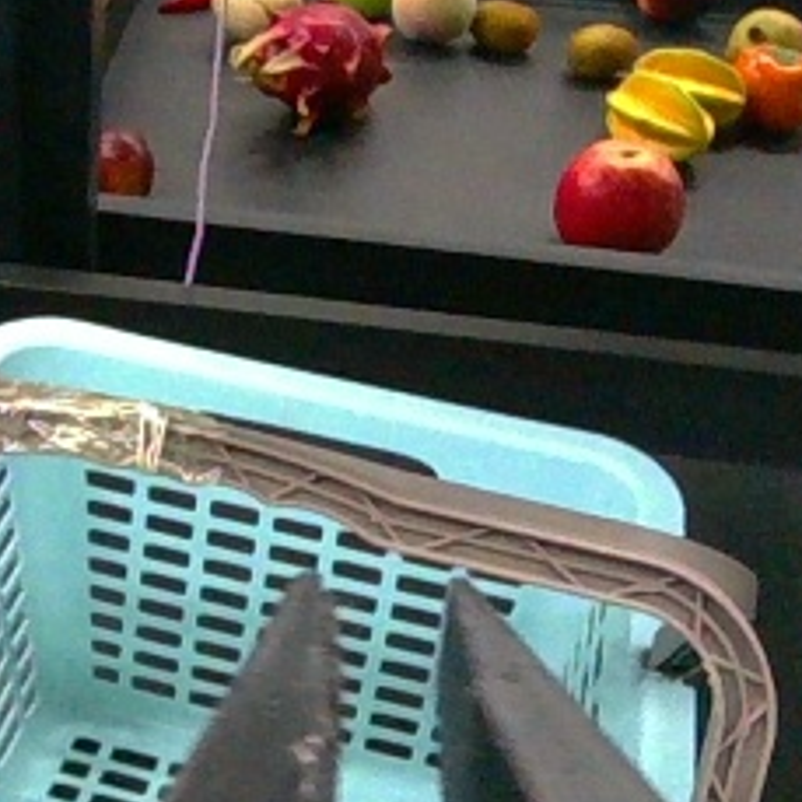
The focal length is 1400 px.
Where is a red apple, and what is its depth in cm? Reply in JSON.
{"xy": [625, 197], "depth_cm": 105.4}
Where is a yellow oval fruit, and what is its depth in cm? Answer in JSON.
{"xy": [646, 110], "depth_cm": 122.8}
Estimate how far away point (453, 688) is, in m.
0.09
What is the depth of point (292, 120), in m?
1.24
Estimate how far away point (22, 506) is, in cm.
60.7
